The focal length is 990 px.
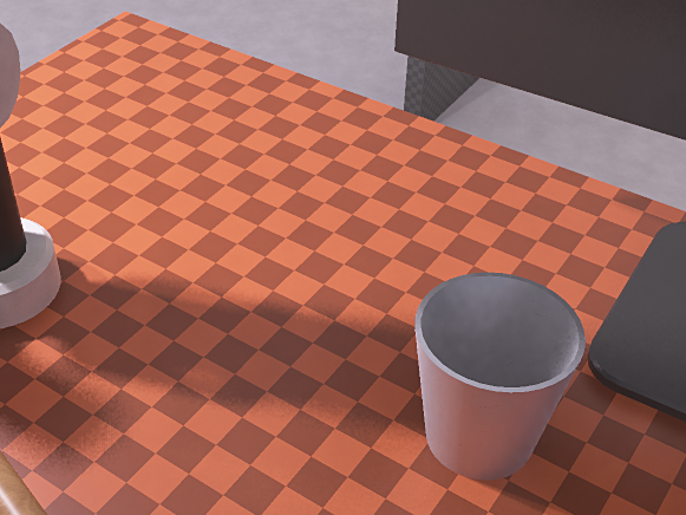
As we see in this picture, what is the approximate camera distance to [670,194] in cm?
220.8

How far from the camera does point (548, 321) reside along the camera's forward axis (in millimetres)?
523

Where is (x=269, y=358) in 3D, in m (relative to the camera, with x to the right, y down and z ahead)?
(-0.044, 0.061, 0.593)

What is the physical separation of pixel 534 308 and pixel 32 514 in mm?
277

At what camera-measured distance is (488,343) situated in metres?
0.55

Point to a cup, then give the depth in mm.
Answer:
(494, 351), 552 mm

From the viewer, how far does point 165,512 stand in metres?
0.51

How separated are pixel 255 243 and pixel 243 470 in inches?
7.41

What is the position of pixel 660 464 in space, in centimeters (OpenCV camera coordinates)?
(17.0, 11.2, 54.4)

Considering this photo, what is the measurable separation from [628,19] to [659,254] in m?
0.18

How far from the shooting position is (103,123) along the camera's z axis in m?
0.78

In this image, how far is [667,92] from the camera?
547 millimetres

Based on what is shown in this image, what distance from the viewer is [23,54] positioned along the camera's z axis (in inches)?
102.76

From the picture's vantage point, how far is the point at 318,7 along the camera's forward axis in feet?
9.29
